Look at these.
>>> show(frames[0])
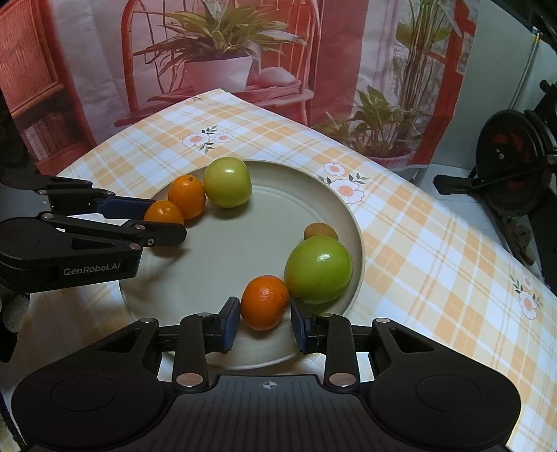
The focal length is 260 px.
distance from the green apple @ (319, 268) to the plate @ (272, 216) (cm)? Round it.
About 9 centimetres.

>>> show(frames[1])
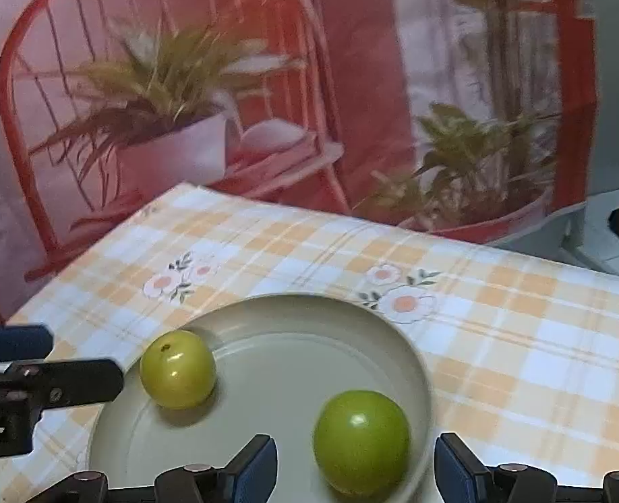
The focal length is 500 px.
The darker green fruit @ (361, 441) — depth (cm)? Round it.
About 21 centimetres.

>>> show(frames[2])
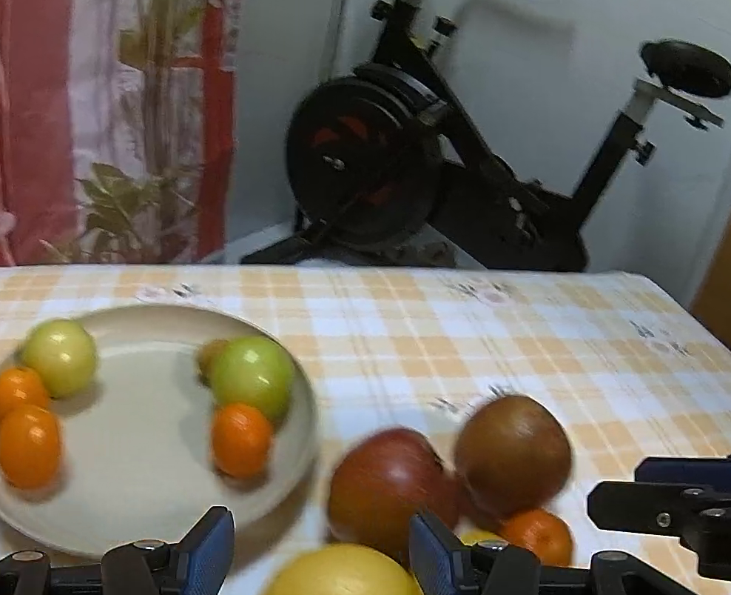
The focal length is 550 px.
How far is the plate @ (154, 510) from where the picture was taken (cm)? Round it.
About 24 centimetres.

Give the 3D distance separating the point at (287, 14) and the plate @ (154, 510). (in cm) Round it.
About 149 centimetres.

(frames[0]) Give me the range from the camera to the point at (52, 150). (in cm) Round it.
About 45 centimetres.

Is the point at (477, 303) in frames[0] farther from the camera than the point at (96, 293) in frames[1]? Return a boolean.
False

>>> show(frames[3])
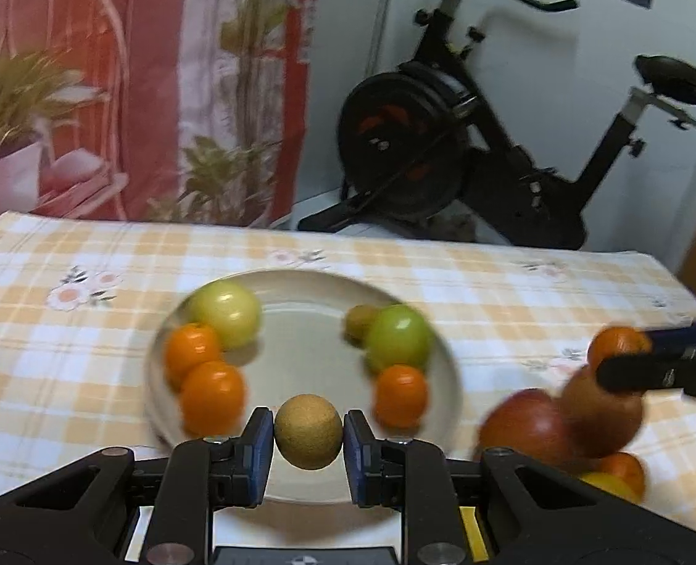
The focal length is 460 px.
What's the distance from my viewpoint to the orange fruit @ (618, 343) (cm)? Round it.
About 20 centimetres.

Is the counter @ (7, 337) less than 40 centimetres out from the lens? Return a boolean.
True

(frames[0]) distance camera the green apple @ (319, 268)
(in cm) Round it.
About 16 centimetres.

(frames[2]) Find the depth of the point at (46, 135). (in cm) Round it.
About 63 centimetres.

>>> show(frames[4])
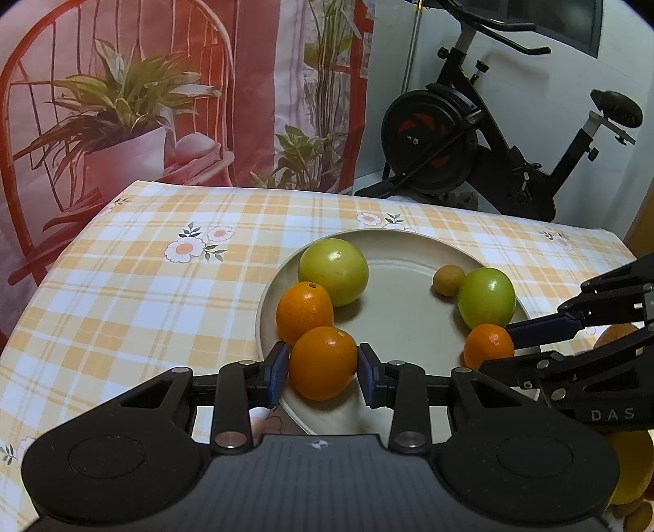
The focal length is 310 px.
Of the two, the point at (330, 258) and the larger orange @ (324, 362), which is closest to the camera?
The larger orange @ (324, 362).

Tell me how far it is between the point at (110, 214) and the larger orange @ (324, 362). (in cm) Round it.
About 33 centimetres.

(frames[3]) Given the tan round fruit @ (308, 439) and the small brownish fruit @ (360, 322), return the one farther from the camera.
The small brownish fruit.

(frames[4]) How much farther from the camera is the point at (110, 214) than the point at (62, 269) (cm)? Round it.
About 7 centimetres.

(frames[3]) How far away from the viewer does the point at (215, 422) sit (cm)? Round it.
About 23 centimetres.

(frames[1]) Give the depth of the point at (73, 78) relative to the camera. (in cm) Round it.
About 53 centimetres.

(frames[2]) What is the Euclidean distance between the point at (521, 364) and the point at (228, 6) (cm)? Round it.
About 83 centimetres.

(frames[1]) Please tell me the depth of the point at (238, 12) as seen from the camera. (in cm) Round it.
About 56 centimetres.

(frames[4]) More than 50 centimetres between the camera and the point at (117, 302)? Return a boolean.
False

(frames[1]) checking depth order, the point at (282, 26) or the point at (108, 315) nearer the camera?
The point at (108, 315).

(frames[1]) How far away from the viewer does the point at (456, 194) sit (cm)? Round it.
About 80 centimetres.

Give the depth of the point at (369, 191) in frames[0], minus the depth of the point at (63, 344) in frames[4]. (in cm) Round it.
10 centimetres.

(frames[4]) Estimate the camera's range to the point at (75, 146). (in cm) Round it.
About 29 centimetres.

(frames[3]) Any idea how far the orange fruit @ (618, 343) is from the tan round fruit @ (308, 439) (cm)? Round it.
About 16 centimetres.

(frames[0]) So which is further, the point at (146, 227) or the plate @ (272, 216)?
The plate @ (272, 216).

